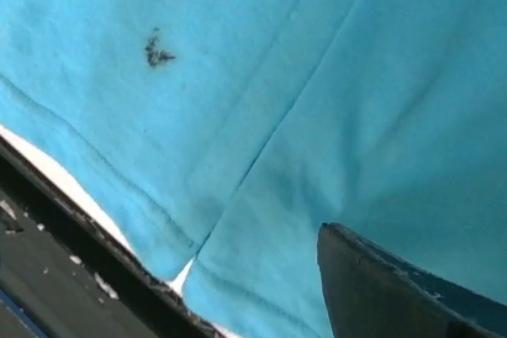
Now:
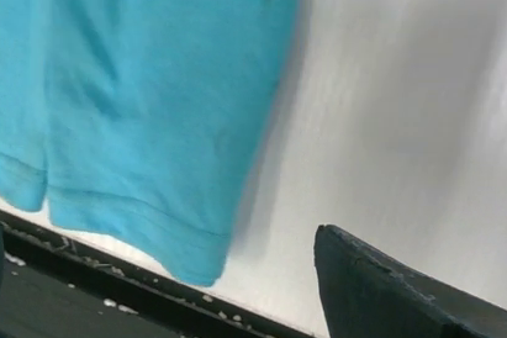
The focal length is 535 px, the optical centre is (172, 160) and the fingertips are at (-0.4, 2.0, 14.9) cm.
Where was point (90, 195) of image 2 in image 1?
[249, 298]
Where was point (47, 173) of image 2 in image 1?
[202, 249]
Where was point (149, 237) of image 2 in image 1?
out of view
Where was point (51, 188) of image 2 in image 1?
[201, 267]
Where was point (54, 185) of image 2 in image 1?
[207, 268]
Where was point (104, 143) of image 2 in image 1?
[295, 254]
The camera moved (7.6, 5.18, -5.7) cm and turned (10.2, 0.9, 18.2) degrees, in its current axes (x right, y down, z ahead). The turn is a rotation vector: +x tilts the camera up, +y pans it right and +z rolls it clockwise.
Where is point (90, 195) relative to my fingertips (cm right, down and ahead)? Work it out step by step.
Same point in image 1: (249, 298)
Lens distortion: small
Corrected for the turn = (249, 298) rotated by (-10.2, -0.9, -18.2) degrees = (302, 371)
Shift in x = 302 - 90 = 212 px
Pixels from centre = 302 - 172 = 130 px
Depth = (focal length · move right - pixels from centre · move ahead) / shift = (535 · 7.6 - 130 · (-5.7)) / 212 = (4066 - (-741)) / 212 = 4807 / 212 = 22.7 cm
Right of the camera = (x - centre x) · depth / focal length = (90 - 172) · 22.7 / 535 = -3.5 cm
Down from the camera = (y - centre y) · depth / focal length = (195 - 160) · 22.7 / 535 = 1.5 cm
Offset = (right, down, depth) - fingertips = (-3.5, 1.5, 22.7) - (-0.4, 2.0, 14.9) = (-3.1, -0.5, 7.8) cm
Would closing now pinch that exact spot? no
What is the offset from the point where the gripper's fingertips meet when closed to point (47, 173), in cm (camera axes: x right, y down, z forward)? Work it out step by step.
Same point in image 1: (202, 249)
Lens distortion: small
Corrected for the turn = (202, 249) rotated by (-10.2, -0.9, -18.2) degrees = (238, 336)
Shift in x = 238 - 47 = 191 px
Pixels from centre = 238 - 172 = 66 px
Depth = (focal length · move right - pixels from centre · move ahead) / shift = (535 · 7.6 - 66 · (-5.7)) / 191 = (4066 - (-376.2)) / 191 = 4442.2 / 191 = 23.3 cm
Right of the camera = (x - centre x) · depth / focal length = (47 - 172) · 23.3 / 535 = -5.4 cm
Down from the camera = (y - centre y) · depth / focal length = (173 - 160) · 23.3 / 535 = 0.6 cm
Offset = (right, down, depth) - fingertips = (-5.4, 0.6, 23.3) - (-0.4, 2.0, 14.9) = (-5.0, -1.4, 8.4) cm
Would closing now pinch that exact spot? no
